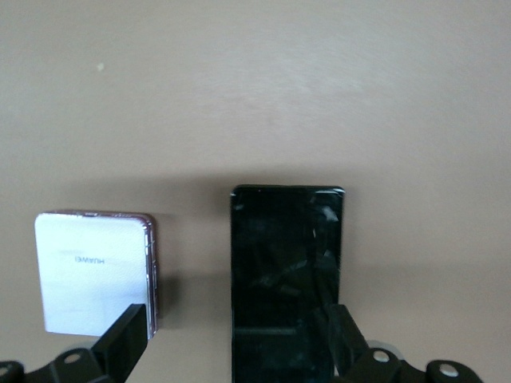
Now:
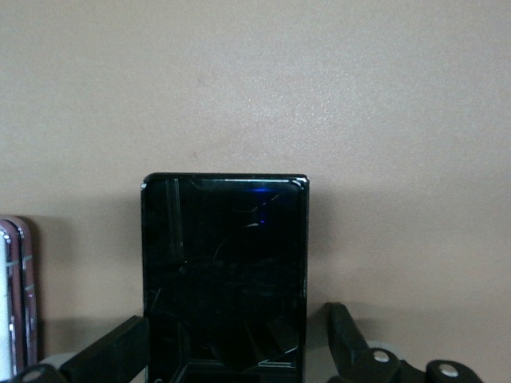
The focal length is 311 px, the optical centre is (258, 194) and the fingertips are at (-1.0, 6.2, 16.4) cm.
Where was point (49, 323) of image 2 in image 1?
[163, 283]
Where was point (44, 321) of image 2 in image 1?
[161, 283]
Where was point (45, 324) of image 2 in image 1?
[162, 284]
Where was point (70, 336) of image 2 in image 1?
[175, 292]
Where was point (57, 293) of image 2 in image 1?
[169, 264]
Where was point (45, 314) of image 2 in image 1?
[161, 278]
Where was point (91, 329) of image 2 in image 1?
[190, 287]
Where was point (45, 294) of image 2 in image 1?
[161, 265]
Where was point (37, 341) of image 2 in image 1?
[157, 296]
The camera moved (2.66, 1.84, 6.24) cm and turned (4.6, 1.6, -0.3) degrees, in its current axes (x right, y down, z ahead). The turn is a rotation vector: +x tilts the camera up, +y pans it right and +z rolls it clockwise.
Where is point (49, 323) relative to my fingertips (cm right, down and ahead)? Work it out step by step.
Same point in image 1: (163, 283)
Lens distortion: small
With the camera's turn undone = (163, 283) rotated by (-4.6, -1.6, 0.3) degrees = (150, 311)
Disparity in x = 150 - 49 = 101 px
Pixels from centre = 150 - 258 = -108 px
Depth = (focal length · move right - pixels from centre · move ahead) / disparity = (311 · 2.66 - (-108) · 6.24) / 101 = (827.26 - (-673.92)) / 101 = 1501.18 / 101 = 14.9 cm
Right of the camera ≈ -10.2 cm
Down from the camera ≈ 6.3 cm
From the fingertips = (right, down, depth) - fingertips = (-10.2, 6.3, 14.9) - (-1.0, 6.2, 16.4) = (-9.2, 0.1, -1.5) cm
Between the fingers? no
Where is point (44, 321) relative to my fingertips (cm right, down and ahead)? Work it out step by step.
Same point in image 1: (161, 283)
Lens distortion: small
With the camera's turn undone = (161, 283) rotated by (-4.6, -1.6, 0.3) degrees = (148, 311)
Disparity in x = 148 - 44 = 104 px
Pixels from centre = 148 - 258 = -110 px
Depth = (focal length · move right - pixels from centre · move ahead) / disparity = (311 · 2.66 - (-110) · 6.24) / 104 = (827.26 - (-686.4)) / 104 = 1513.66 / 104 = 14.6 cm
Right of the camera = (x - centre x) · depth / focal length = (44 - 258) · 14.6 / 311 = -10.0 cm
Down from the camera = (y - centre y) · depth / focal length = (321 - 194) · 14.6 / 311 = 6.0 cm
From the fingertips = (right, down, depth) - fingertips = (-10.0, 6.0, 14.6) - (-1.0, 6.2, 16.4) = (-9.0, -0.2, -1.8) cm
Between the fingers? no
